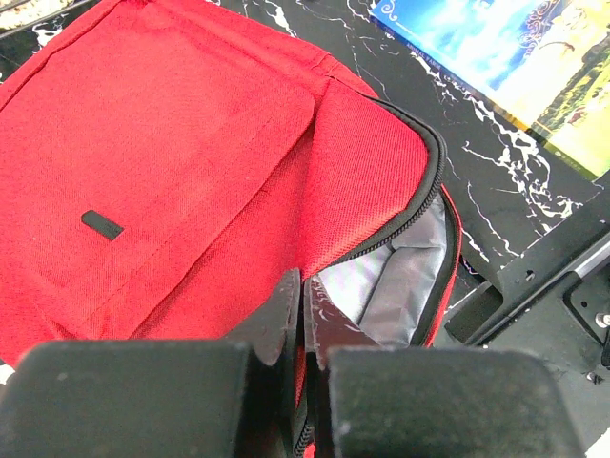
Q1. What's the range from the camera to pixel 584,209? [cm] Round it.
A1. Roughly 39cm

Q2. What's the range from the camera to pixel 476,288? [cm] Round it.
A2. Roughly 35cm

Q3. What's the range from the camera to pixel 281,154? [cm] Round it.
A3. Roughly 27cm

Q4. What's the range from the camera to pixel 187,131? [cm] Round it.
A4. Roughly 30cm

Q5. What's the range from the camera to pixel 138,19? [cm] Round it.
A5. Roughly 33cm

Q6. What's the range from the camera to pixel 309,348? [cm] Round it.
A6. Roughly 8cm

